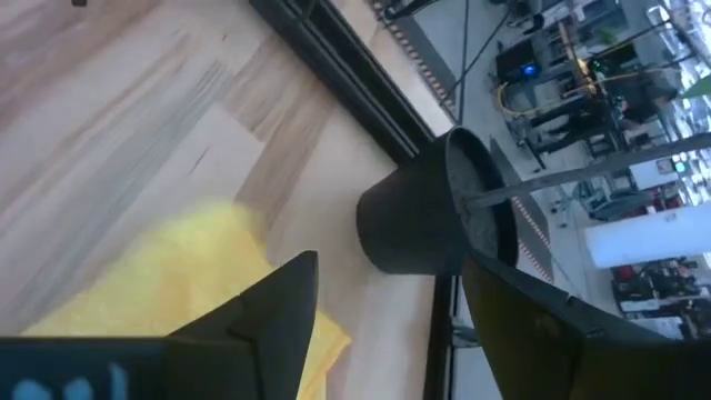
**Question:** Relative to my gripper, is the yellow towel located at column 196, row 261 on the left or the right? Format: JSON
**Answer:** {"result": "left"}

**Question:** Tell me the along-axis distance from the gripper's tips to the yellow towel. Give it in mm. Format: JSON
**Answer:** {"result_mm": 77}

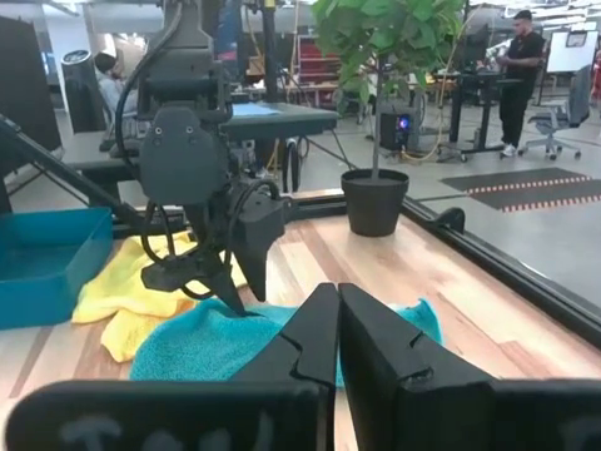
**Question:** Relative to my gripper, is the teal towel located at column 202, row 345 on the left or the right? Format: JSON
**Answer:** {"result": "left"}

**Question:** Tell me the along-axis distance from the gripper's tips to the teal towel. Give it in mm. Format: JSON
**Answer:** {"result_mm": 265}

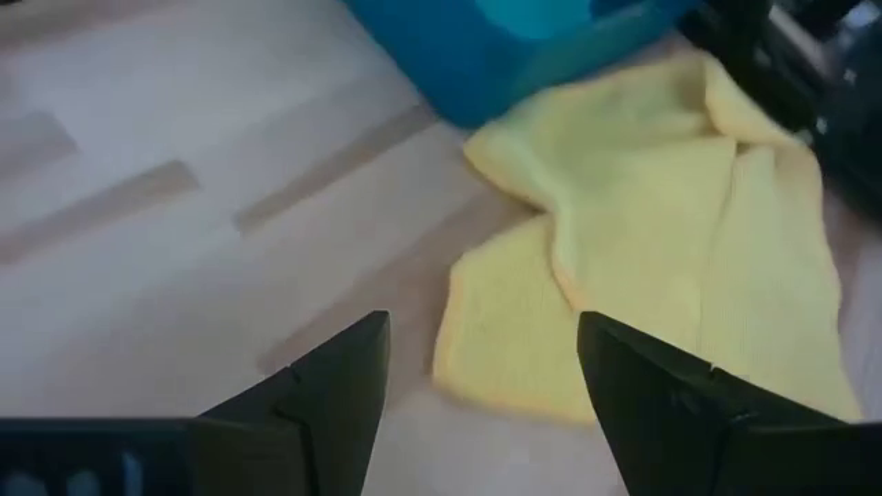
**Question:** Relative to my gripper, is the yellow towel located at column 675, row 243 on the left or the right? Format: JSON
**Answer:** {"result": "right"}

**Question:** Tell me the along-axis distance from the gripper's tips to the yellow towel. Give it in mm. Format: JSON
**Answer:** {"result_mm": 130}

